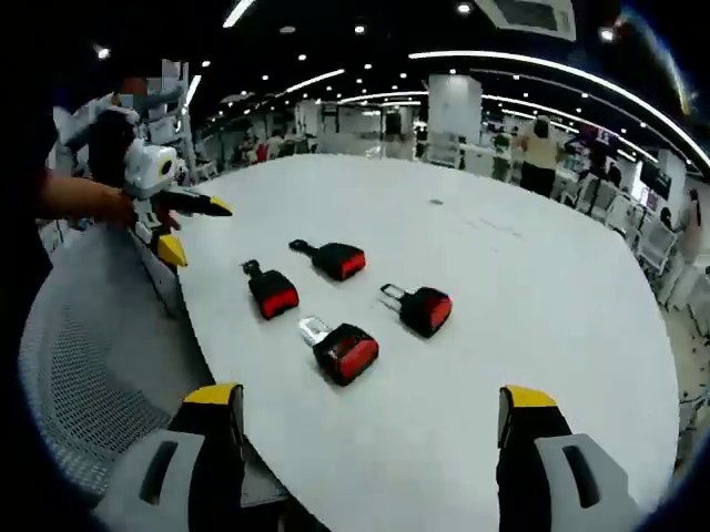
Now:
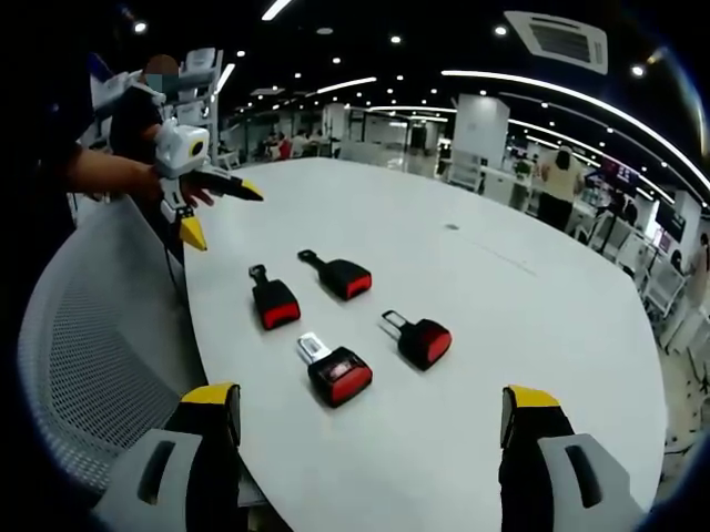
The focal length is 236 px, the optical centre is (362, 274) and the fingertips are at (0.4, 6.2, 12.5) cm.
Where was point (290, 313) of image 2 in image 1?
[288, 300]
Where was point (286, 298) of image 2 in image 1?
[283, 286]
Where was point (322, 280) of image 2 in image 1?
[316, 265]
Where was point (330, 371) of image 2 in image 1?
[336, 349]
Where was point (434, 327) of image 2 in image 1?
[433, 294]
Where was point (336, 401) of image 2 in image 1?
[346, 378]
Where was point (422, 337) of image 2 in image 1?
[422, 305]
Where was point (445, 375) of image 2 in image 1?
[449, 340]
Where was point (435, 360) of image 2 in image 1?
[438, 326]
